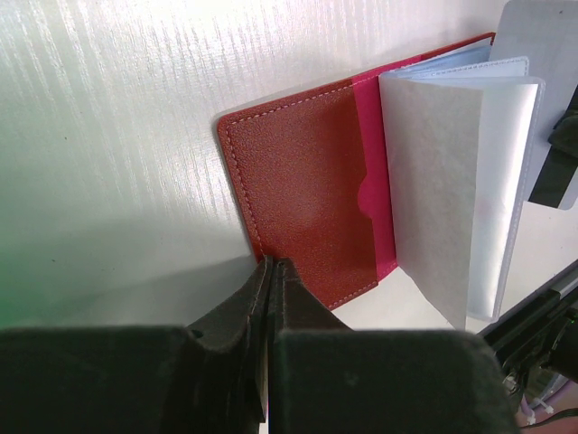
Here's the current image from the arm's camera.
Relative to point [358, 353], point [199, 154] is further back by 92 mm.
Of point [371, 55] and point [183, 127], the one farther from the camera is point [371, 55].
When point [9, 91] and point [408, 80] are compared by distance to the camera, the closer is point [9, 91].
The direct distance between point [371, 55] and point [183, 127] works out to 86 mm.
